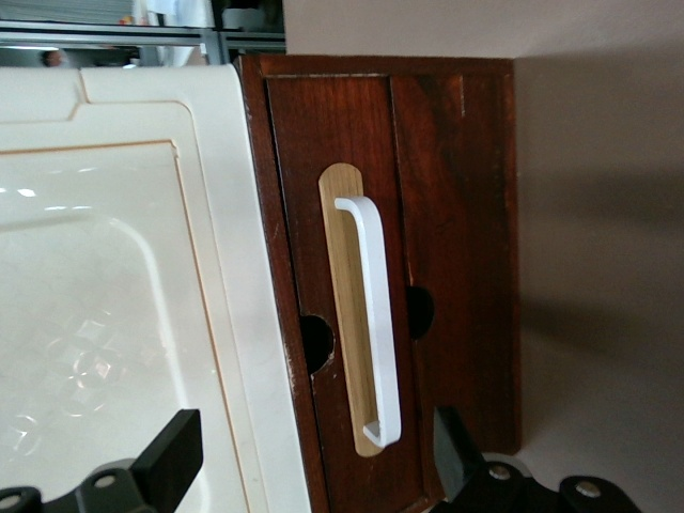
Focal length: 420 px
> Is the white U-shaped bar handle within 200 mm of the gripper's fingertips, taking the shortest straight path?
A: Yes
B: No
A: Yes
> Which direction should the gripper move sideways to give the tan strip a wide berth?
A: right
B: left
B: left
